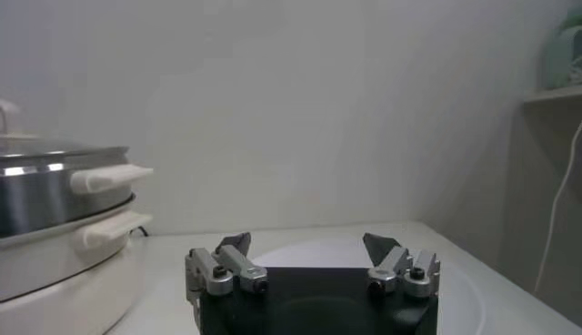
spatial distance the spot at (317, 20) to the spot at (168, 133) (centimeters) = 43
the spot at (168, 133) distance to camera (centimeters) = 70
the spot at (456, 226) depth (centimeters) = 76
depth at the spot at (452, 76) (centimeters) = 70
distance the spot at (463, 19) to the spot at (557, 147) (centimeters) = 40
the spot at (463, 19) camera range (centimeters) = 69
